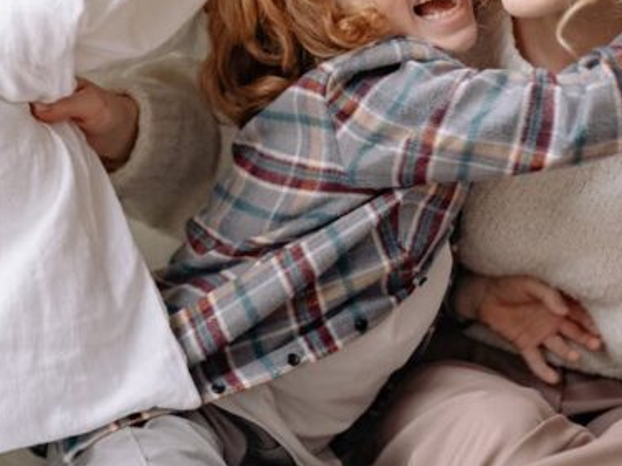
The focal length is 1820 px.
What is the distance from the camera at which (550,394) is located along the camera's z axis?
5.70 ft

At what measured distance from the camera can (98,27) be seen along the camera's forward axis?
1613mm

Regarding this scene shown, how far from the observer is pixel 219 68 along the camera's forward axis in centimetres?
177

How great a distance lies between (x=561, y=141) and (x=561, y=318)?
0.28 meters

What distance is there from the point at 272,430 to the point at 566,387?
0.31m

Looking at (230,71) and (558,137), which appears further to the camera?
(230,71)

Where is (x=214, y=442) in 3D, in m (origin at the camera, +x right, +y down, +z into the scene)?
(-0.08, 0.18, 1.56)

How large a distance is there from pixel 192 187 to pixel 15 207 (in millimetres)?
284

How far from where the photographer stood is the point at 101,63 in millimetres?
1683

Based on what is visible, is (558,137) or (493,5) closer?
(558,137)

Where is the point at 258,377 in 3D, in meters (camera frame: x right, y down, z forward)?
(-0.05, 0.13, 1.59)

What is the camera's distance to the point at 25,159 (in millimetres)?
1584

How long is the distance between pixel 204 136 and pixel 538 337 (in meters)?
0.39

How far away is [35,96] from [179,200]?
0.27 metres

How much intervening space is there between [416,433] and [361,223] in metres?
0.19

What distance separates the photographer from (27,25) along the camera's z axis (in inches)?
61.5

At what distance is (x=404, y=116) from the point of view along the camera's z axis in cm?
155

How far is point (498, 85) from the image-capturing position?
154 cm

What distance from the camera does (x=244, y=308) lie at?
5.21 ft

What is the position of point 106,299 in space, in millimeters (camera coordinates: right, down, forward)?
(-177, 58, 1576)
